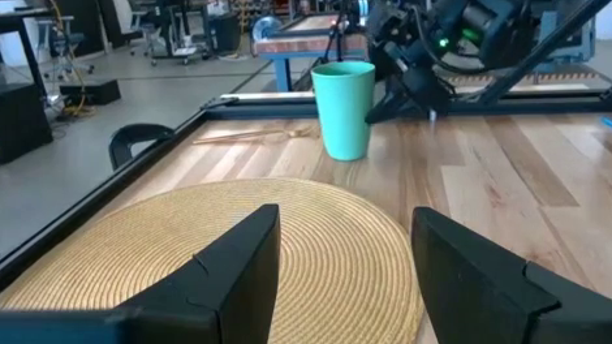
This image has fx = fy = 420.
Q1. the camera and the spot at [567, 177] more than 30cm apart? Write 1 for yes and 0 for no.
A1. 1

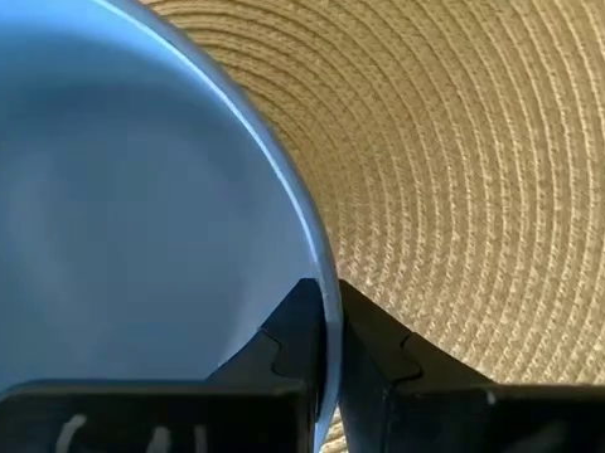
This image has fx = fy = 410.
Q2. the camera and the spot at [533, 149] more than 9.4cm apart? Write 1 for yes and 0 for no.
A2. 1

